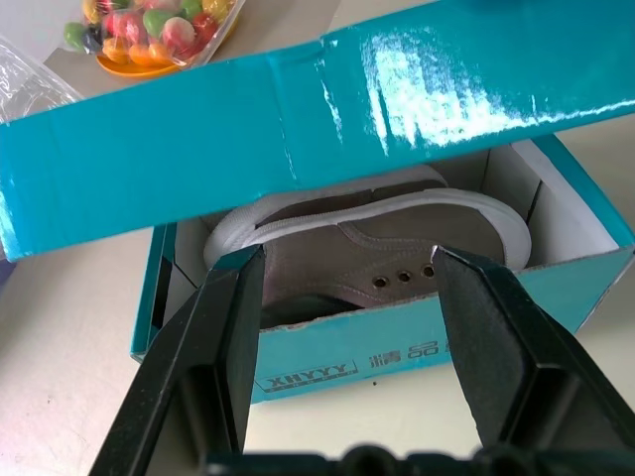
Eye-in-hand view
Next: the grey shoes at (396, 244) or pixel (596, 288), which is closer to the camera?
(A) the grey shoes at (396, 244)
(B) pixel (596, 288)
(B)
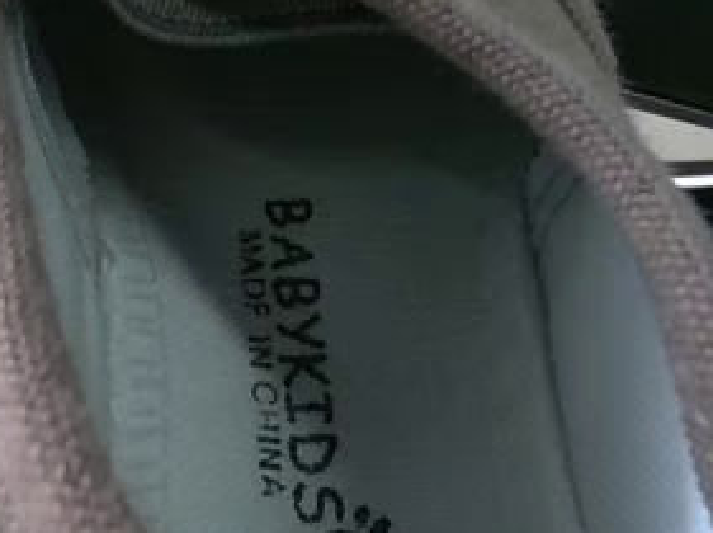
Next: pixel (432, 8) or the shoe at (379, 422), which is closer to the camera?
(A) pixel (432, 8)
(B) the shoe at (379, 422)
(A)
